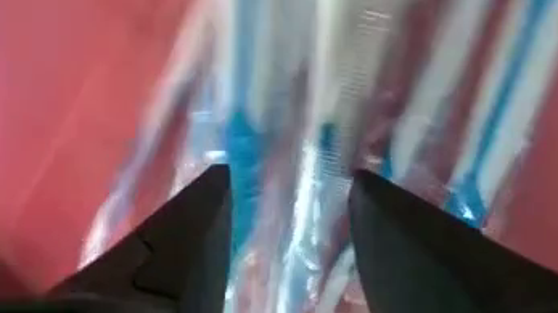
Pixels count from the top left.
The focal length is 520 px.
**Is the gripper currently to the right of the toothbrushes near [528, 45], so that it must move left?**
No

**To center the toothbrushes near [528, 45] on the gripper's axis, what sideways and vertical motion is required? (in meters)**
right 0.052, then up 0.027

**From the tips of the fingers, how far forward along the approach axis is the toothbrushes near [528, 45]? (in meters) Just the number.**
0.014

